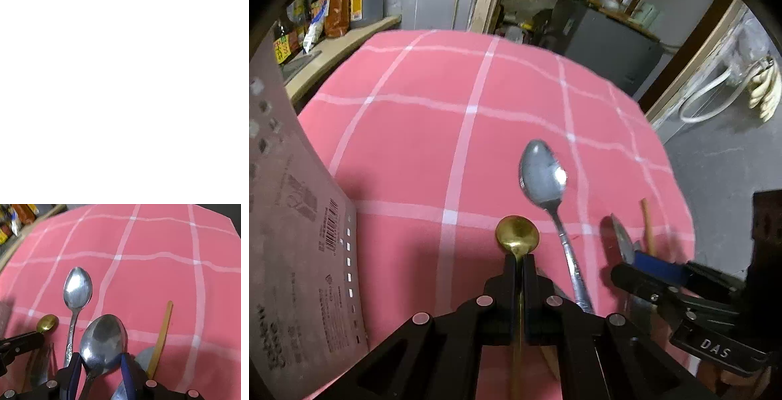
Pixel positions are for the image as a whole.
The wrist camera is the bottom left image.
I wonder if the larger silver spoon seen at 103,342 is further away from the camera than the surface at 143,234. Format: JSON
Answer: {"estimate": false}
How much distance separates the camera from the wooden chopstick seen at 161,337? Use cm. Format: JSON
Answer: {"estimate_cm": 11.7}
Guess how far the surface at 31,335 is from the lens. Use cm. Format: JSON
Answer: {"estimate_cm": 13.5}
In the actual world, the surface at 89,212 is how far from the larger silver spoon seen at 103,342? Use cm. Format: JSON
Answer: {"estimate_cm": 28.6}
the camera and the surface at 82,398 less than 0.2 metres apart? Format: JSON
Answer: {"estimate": true}
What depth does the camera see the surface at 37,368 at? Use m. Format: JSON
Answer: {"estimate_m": 0.130}
